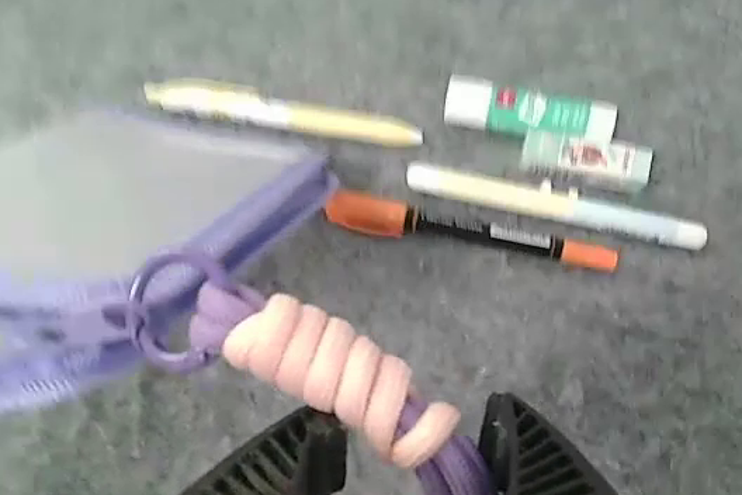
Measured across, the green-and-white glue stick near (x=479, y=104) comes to 2.0 cm.
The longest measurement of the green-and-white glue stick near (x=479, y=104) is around 8.0 cm.
